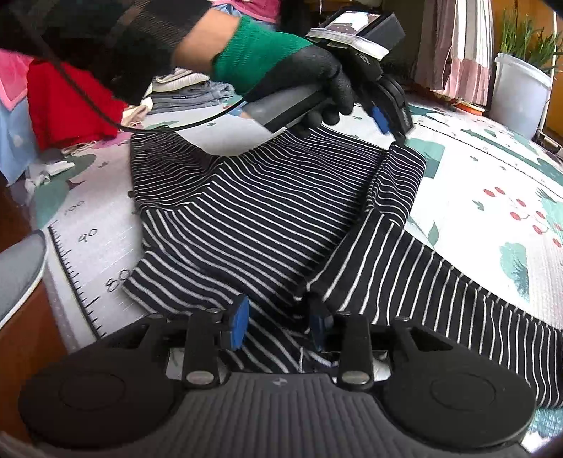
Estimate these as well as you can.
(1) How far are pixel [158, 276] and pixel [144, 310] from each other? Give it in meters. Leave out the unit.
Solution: 0.035
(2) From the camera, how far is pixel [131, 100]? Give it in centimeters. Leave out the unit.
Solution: 19.5
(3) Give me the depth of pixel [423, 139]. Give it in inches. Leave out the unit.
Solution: 20.1
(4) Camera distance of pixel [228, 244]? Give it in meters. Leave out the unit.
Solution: 0.261
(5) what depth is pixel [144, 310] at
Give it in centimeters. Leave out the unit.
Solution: 20.8
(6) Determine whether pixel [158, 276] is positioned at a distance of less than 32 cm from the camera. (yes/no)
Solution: yes
